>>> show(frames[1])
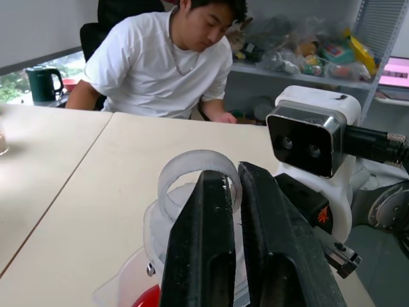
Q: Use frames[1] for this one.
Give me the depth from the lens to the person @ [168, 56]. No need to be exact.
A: 34 inches
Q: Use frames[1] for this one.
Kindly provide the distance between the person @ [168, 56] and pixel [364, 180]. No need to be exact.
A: 31 inches
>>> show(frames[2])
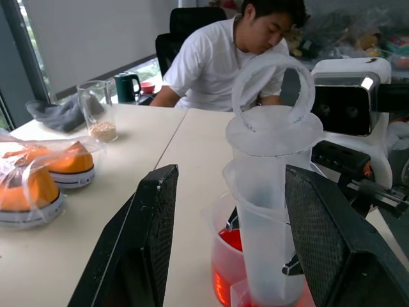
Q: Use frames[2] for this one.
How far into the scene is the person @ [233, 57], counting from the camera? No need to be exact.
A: 37 inches
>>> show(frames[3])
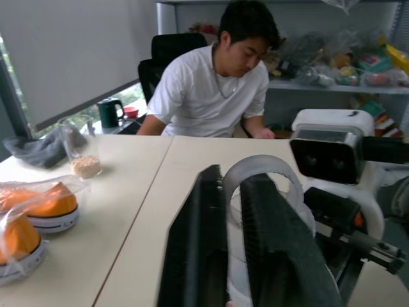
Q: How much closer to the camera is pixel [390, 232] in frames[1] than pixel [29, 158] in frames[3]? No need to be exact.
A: 13 inches
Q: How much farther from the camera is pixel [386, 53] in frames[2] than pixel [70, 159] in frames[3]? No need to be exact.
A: 33 inches
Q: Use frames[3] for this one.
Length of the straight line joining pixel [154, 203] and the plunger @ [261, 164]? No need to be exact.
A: 16 inches
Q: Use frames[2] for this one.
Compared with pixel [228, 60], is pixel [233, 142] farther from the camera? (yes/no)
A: no
